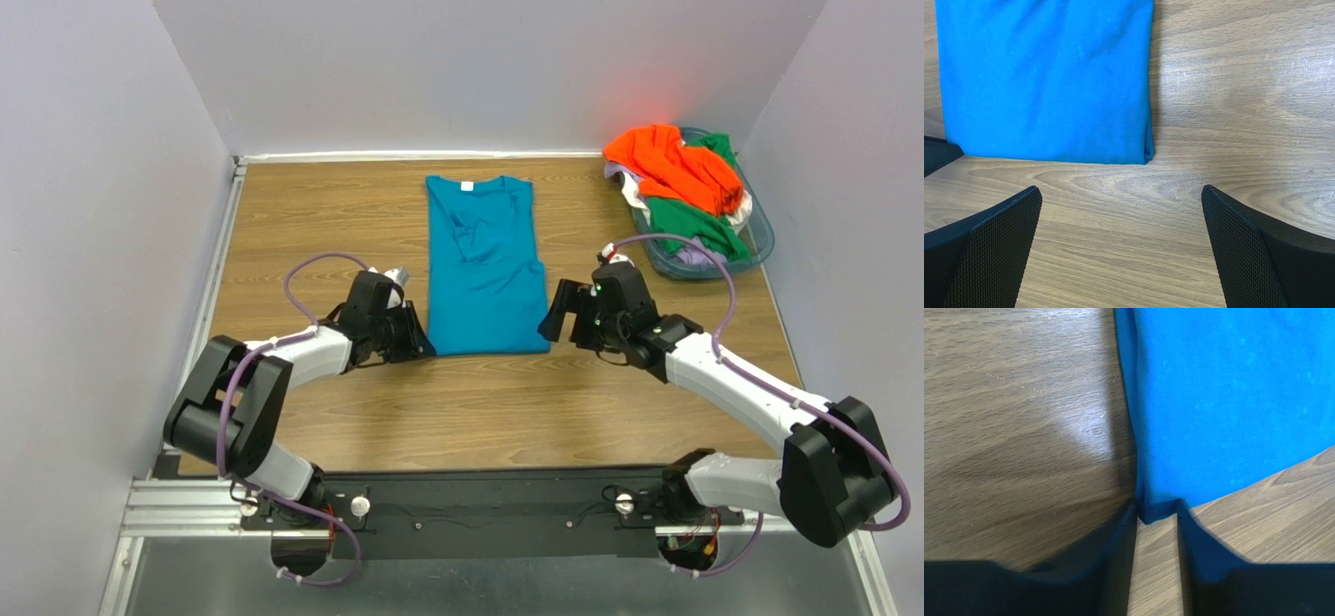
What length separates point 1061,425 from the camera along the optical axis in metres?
0.127

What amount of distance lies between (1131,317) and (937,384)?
6.8 centimetres

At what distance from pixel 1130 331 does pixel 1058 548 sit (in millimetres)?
94

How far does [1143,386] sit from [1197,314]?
37mm

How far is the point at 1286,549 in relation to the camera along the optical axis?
24.1cm

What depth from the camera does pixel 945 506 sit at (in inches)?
4.61

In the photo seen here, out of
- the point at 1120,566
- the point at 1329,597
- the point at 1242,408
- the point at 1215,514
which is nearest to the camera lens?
the point at 1329,597

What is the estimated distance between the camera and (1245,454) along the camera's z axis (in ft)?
0.544

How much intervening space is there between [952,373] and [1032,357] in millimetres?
24

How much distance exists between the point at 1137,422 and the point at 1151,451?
1.3 centimetres

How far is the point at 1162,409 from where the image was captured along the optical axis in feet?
0.444

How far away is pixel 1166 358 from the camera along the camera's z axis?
0.424 ft

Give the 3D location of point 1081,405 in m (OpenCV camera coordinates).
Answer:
(-0.018, -0.022, 0.128)

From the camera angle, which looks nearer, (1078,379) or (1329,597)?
(1329,597)

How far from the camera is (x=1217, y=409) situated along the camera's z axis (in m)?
0.148

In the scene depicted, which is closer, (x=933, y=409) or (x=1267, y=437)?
(x=933, y=409)

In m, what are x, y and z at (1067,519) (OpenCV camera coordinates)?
(-0.026, 0.024, 0.140)

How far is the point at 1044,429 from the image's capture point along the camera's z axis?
0.124 m

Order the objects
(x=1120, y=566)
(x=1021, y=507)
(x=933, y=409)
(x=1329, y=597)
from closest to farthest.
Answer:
1. (x=1329, y=597)
2. (x=1120, y=566)
3. (x=933, y=409)
4. (x=1021, y=507)

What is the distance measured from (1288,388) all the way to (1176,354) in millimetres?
77

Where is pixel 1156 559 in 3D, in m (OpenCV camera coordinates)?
(0.015, 0.052, 0.174)

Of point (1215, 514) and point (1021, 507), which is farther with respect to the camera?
point (1215, 514)

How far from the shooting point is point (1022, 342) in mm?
112
